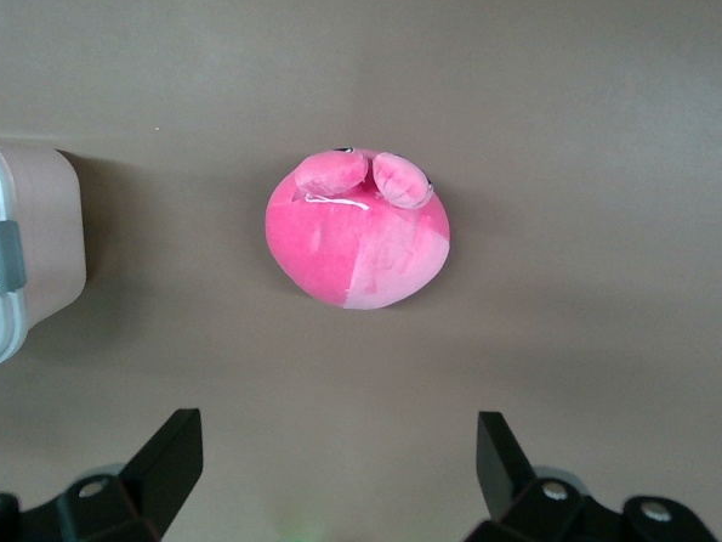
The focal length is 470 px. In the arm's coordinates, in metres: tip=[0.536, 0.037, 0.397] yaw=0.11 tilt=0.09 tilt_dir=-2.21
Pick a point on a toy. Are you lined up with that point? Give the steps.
Toy: pixel (354, 220)
Spot straight below the gripper: (378, 264)
Offset right in the image: about -0.018 m
Offset up in the image: about 0.042 m
Image right, in the arm's axes = (cos(yaw), sin(yaw)) = (cos(0.11), sin(0.11)) = (0.994, 0.110)
Image up, in the arm's axes = (-sin(yaw), cos(yaw)) = (-0.110, 0.994)
Move = offset right * image right + offset up * image up = -0.018 * (0.994, 0.110) + 0.042 * (-0.110, 0.994) = (-0.023, 0.040) m
Target = tip + move = (0.536, 0.037) + (-0.023, 0.040) = (0.513, 0.077) m
Length of the move = sqrt((-0.023)^2 + 0.040^2) = 0.046 m
Lined up (within 0.02 m)? 0.046 >= 0.02, so no
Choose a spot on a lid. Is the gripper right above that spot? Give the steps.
Lid: pixel (4, 261)
Spot straight below the gripper: (378, 264)
Offset right in the image: about -0.339 m
Offset up in the image: about 0.008 m
Image right, in the arm's axes = (cos(yaw), sin(yaw)) = (cos(0.11), sin(0.11)) = (0.994, 0.110)
Image up, in the arm's axes = (-sin(yaw), cos(yaw)) = (-0.110, 0.994)
Move = offset right * image right + offset up * image up = -0.339 * (0.994, 0.110) + 0.008 * (-0.110, 0.994) = (-0.338, -0.029) m
Target = tip + move = (0.536, 0.037) + (-0.338, -0.029) = (0.198, 0.008) m
Length of the move = sqrt((-0.338)^2 + (-0.029)^2) = 0.339 m
Lined up (within 0.02 m)? 0.339 >= 0.02, so no
